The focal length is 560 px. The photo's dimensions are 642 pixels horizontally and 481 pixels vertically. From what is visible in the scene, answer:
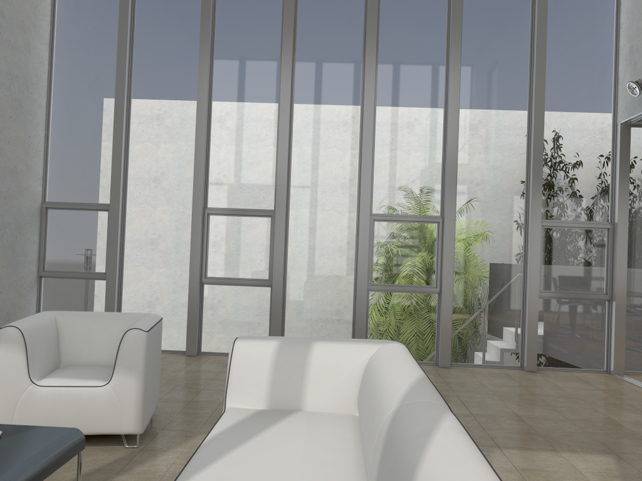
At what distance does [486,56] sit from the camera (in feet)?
20.1

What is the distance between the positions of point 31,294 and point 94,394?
3.46 metres

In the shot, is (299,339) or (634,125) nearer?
(299,339)

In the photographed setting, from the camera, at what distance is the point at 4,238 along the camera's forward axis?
5.54 metres

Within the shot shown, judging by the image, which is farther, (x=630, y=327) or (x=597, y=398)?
(x=630, y=327)

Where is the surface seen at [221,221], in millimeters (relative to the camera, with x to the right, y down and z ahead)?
(-1110, -212, 6170)

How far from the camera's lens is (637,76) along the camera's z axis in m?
5.63

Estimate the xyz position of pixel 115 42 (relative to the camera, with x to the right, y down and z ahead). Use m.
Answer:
(-2.31, -2.23, 6.26)

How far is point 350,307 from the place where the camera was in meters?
6.10

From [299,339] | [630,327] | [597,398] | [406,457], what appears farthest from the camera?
[630,327]

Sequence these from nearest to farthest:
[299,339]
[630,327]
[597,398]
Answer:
[299,339] → [597,398] → [630,327]

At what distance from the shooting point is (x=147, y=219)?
620 centimetres

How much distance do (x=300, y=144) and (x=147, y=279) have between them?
7.45 ft

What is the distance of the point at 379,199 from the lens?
612cm

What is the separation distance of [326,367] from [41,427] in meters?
1.32

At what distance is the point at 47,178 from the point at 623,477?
6051 mm

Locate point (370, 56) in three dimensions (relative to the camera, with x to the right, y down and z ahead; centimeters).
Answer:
(54, -200, 604)

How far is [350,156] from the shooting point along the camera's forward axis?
6140mm

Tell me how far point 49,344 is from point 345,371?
1.91 m

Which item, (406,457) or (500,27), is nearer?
(406,457)

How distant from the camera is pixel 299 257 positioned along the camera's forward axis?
6134 millimetres

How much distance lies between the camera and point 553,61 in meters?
6.09

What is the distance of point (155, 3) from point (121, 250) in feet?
9.21
